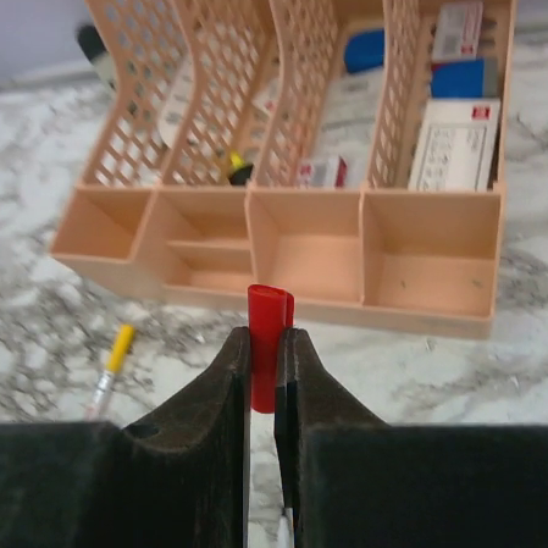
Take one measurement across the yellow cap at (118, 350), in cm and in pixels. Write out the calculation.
Actual size ≈ 4.1 cm
Edge pixels: (111, 370), (129, 325)
Apparent size = sqrt((129 - 111)^2 + (370 - 325)^2) = 48 px
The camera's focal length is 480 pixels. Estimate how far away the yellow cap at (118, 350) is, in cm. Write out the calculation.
Distance from the camera = focal length * actual size / apparent size = 480 * 4.1 / 48 = 41.0 cm
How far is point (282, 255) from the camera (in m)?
0.375
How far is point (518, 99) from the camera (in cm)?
39.9
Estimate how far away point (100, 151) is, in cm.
40.5
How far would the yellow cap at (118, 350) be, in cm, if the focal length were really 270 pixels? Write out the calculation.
Distance from the camera = focal length * actual size / apparent size = 270 * 4.1 / 48 = 23.1 cm
